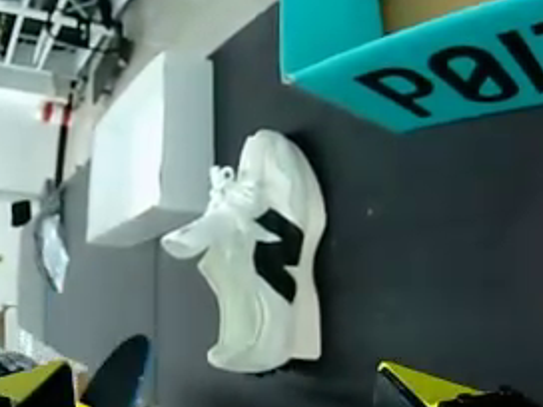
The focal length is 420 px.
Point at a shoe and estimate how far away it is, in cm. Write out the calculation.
Pixel: (256, 238)
Edges: (221, 168), (298, 357)
Size in the image = sqrt((298 - 221)**2 + (357 - 168)**2) = 204 px
True size ~ 24.0 cm
Depth = focal length * true size / size in the image = 420 * 24.0 / 204 = 49.4 cm
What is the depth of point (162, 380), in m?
0.78
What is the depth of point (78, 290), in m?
1.32
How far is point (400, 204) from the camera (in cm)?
39.7
